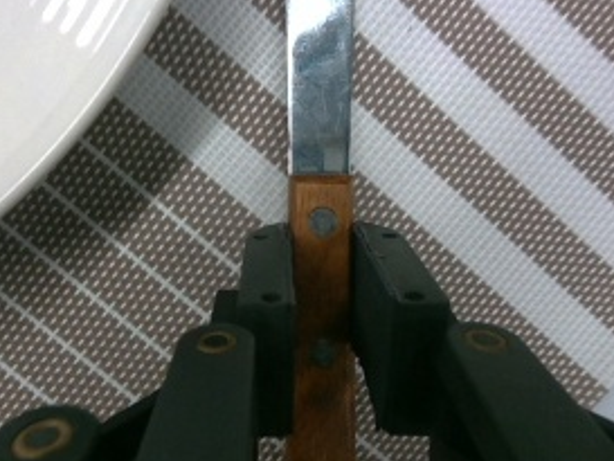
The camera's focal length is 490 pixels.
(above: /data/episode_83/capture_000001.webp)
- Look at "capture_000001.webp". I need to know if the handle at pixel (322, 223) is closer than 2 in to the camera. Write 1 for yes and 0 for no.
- 0
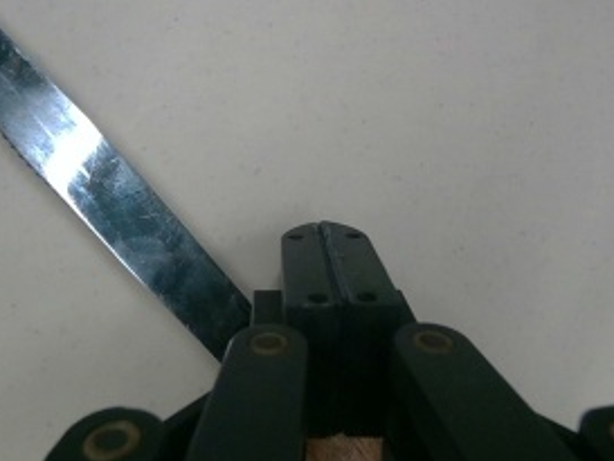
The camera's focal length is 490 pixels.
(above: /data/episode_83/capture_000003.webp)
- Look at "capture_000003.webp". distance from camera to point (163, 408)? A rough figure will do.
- I'd say 4 in.
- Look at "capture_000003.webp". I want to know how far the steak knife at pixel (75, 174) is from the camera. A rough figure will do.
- Looks like 4 in.
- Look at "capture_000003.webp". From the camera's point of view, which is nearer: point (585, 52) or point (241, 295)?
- Pretty sure it's point (241, 295).
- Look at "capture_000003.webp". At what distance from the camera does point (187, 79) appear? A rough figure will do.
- Around 4 in.
